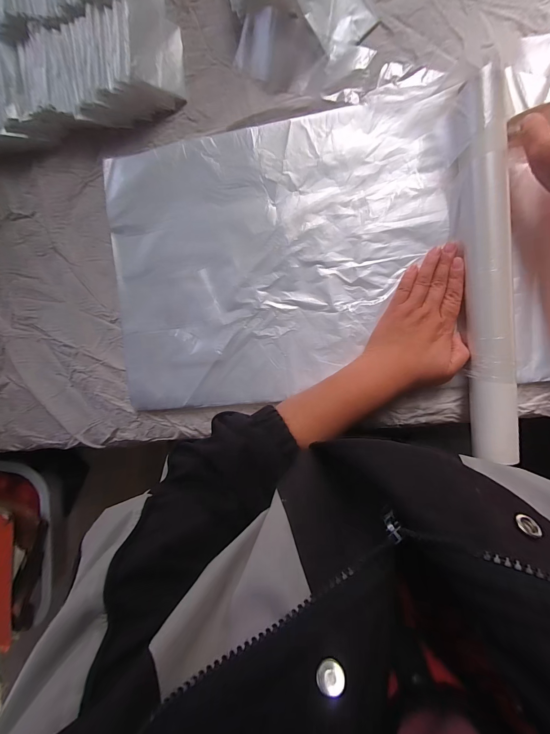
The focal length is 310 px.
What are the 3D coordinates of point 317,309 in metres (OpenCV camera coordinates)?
(0.049, -0.065, 0.353)

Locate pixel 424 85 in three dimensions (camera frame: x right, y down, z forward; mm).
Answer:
(155, -292, 322)

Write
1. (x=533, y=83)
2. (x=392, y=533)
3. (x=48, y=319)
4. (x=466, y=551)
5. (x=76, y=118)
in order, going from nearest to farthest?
(x=466, y=551)
(x=392, y=533)
(x=533, y=83)
(x=76, y=118)
(x=48, y=319)

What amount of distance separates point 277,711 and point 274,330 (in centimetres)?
29.9

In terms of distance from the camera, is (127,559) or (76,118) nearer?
(127,559)

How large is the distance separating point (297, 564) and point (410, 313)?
253 mm

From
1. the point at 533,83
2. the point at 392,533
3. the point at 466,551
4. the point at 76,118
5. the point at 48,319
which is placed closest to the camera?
the point at 466,551

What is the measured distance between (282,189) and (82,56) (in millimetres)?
261

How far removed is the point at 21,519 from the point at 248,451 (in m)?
0.46

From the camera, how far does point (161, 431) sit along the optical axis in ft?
1.32

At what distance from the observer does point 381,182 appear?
13.19 inches

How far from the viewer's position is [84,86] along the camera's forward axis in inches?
13.69

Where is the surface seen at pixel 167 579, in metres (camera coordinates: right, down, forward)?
(-0.060, 0.119, 0.174)

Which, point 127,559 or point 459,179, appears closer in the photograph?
point 127,559

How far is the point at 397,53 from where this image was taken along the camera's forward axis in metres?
0.33

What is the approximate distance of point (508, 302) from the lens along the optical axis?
295 millimetres

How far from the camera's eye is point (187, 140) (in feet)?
1.19

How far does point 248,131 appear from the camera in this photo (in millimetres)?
354

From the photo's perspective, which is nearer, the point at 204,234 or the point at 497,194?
the point at 497,194

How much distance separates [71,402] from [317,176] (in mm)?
415

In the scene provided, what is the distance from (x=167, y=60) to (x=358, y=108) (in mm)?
229

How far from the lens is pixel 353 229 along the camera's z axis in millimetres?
341

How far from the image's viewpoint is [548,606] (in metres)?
0.11
